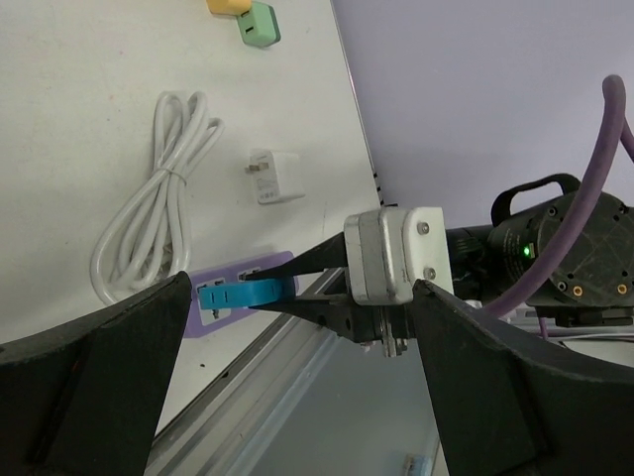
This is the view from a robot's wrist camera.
Input: From the plug at pixel (259, 27), in which camera directions and by how much does the white charger at pixel (275, 171) lie? Left/right, up/down, forward/back please. Measure in cm. A rough figure will do. Positive means right and down and forward. Return JSON.
Output: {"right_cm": 2, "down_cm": 16, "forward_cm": -1}
Input: Is the purple power strip to the left of the fingers? Return JSON.
Output: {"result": true}
Input: To bring the white charger over to the purple power strip, does the robot need to move it down or up in the image? Return JSON.
Output: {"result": "down"}
